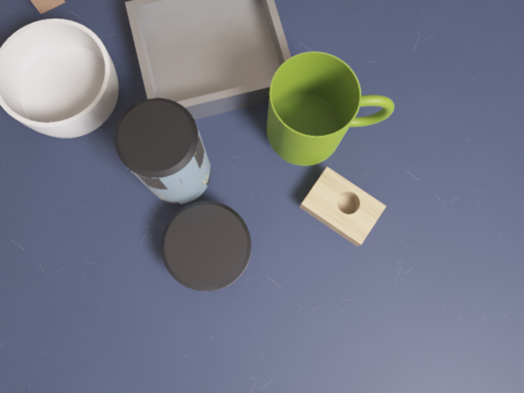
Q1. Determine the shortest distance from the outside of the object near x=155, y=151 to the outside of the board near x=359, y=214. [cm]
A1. 9.6

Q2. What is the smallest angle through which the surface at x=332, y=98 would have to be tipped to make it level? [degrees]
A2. 89

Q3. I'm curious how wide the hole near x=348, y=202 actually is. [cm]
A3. 2.3

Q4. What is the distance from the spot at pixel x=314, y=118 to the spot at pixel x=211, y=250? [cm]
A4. 17.7

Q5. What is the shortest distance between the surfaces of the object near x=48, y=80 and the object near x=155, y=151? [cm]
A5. 6.0

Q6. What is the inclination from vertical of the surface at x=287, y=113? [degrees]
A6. 90

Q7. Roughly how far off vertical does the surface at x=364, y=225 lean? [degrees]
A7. 90

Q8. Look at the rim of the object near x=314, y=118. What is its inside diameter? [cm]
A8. 7.7

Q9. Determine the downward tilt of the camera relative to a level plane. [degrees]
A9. 79

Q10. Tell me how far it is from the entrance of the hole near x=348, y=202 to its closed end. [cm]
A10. 1.7

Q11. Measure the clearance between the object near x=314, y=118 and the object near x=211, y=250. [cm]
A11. 7.7

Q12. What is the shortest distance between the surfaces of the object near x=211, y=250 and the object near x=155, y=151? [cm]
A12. 0.8

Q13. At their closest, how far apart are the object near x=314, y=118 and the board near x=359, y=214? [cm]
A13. 1.0

